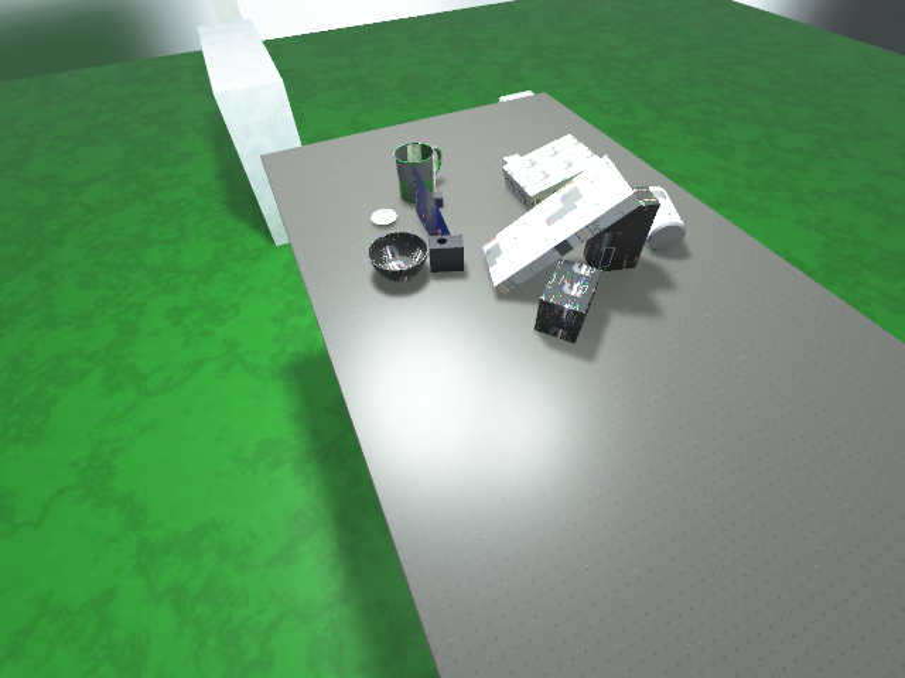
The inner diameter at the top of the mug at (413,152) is 0.080m.
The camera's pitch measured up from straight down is 39°.
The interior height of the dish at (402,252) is 0.043m.
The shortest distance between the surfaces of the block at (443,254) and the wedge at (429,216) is 0.028m.
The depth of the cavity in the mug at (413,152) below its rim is 0.088m.
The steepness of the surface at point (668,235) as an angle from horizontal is 90°.
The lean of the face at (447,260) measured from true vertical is 0°.
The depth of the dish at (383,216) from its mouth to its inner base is 0.007m.
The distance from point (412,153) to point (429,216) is 0.206m.
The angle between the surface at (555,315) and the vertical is 0°.
